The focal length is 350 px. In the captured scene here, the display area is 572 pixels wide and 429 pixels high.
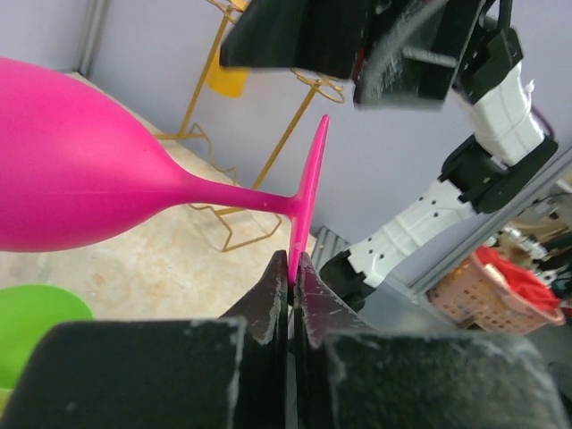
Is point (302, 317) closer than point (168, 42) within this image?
Yes

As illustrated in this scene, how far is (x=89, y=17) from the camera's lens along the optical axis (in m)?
0.796

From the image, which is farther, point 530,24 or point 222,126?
point 222,126

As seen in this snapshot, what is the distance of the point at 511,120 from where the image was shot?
398 millimetres

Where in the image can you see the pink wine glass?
(80, 170)

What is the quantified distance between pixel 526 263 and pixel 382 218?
0.681 meters

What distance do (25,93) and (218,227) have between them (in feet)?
1.905

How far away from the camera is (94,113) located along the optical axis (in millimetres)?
132

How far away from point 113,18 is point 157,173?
894 mm

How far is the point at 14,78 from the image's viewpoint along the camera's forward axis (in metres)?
0.123

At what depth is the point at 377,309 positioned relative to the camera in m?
0.774

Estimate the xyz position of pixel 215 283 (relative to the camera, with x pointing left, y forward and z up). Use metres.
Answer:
(0.125, 0.586, -0.115)

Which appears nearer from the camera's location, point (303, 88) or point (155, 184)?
point (155, 184)

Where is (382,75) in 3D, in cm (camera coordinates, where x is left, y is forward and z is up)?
(-3.9, 14.5, 5.8)

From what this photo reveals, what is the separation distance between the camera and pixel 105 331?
0.113 feet

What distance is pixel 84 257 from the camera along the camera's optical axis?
1.612ft

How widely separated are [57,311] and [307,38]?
0.279 metres

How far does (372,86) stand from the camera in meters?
0.143
